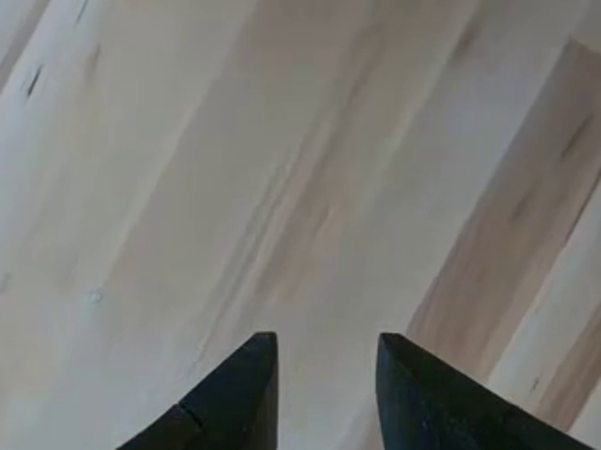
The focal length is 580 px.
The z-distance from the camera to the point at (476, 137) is 0.270 m.
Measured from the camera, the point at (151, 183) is 0.272 m away.
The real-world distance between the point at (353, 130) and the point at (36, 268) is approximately 0.165 m.
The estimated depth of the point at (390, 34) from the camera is 0.273 m.
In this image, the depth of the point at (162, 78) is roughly 0.274 m.
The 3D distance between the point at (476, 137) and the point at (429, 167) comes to 0.025 m.
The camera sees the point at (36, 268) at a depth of 0.271 m.
